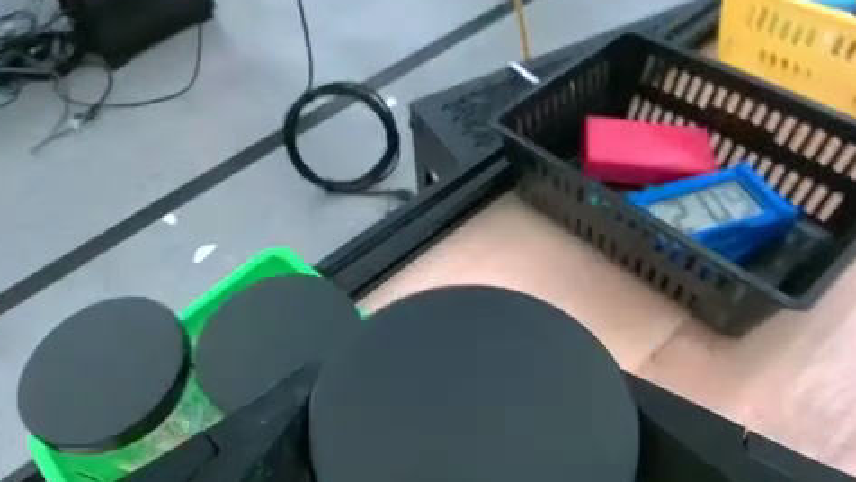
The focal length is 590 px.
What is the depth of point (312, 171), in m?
1.494
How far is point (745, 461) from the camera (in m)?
0.066
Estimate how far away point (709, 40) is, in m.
0.379
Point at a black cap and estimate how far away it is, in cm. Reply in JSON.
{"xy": [475, 414], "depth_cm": 7.8}
